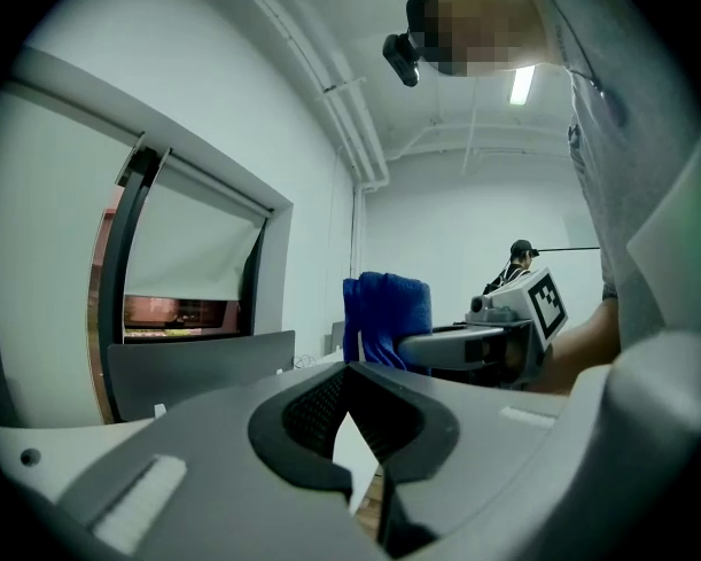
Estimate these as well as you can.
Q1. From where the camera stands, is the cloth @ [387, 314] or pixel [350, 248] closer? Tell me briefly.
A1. The cloth @ [387, 314], I think.

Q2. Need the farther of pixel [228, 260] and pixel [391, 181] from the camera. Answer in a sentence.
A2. The farther one is pixel [391, 181].

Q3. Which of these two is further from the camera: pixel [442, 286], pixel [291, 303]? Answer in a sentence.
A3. It's pixel [442, 286].

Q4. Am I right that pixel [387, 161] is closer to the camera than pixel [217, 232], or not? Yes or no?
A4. No

